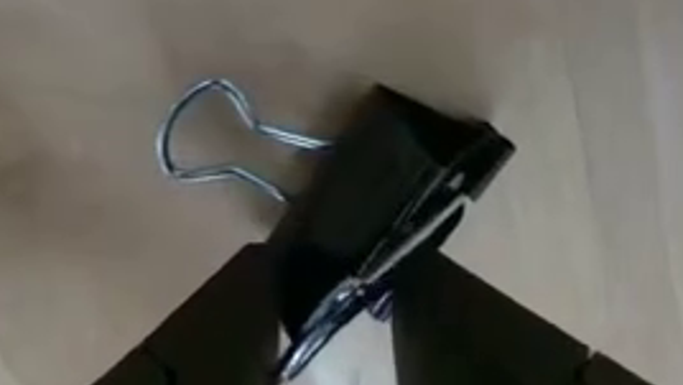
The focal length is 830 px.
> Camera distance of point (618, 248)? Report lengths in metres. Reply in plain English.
Along the camera's viewing axis, point (618, 248) is 0.127m out.
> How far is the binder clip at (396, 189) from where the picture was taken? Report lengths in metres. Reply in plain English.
Looking through the camera, the binder clip at (396, 189) is about 0.104m away.
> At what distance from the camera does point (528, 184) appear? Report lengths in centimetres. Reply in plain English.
The distance from the camera to point (528, 184) is 12.0cm.
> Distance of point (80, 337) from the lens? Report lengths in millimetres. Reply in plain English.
In camera coordinates, point (80, 337) has a depth of 129mm.
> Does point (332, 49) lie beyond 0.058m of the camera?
yes
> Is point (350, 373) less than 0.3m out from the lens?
yes
